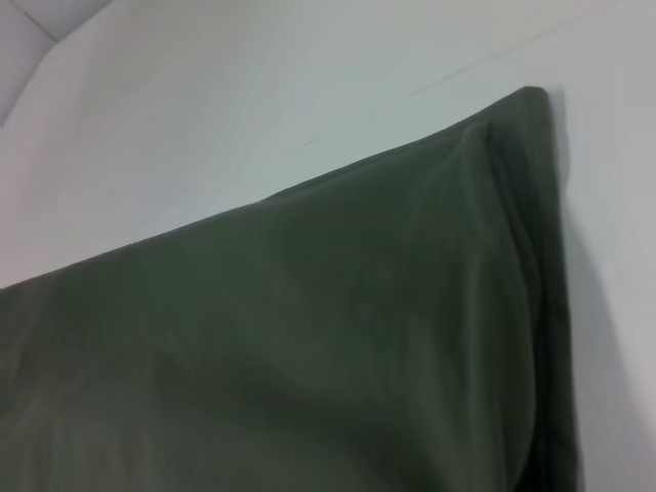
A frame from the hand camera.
From the look of it, the point at <424, 182> is 32.3 cm from the camera.
The camera sees the point at <73, 337> at a depth of 46.1 cm.
The depth of the point at <620, 157> is 26.8 cm.
The distance between the lens and the point at <392, 438> is 25.2 cm.
